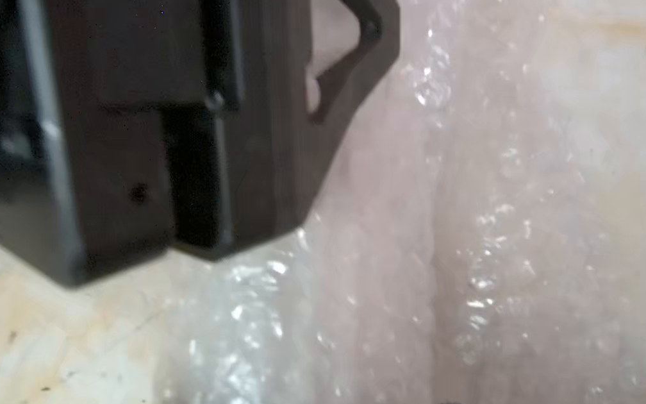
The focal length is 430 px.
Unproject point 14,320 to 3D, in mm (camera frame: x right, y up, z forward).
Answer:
(-122, -44, 157)

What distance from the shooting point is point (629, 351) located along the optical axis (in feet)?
0.505

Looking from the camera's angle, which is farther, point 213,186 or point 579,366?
point 579,366

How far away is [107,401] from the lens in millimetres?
148

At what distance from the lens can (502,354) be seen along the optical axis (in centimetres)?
15.4

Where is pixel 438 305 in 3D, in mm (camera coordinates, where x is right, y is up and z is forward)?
(40, -34, 158)

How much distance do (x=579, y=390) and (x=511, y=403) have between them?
0.86 inches

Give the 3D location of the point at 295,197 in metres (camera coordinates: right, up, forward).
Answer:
(-0.005, 0.001, 0.073)

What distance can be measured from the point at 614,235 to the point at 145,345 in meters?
0.174

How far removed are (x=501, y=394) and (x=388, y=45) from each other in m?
0.112

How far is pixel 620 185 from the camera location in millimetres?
171

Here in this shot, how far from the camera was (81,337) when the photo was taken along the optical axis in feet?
0.508

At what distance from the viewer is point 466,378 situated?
151 millimetres

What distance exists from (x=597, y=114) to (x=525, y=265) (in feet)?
0.213

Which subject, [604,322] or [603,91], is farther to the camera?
[603,91]

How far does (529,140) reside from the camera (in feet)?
0.580

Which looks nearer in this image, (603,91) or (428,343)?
(428,343)

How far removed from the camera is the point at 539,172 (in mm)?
173

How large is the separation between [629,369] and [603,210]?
5.1cm

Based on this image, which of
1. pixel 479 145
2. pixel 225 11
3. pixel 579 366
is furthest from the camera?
pixel 479 145

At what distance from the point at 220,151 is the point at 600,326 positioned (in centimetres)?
15.0

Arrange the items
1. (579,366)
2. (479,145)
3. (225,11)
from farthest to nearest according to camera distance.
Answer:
(479,145)
(579,366)
(225,11)

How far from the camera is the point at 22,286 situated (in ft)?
0.528
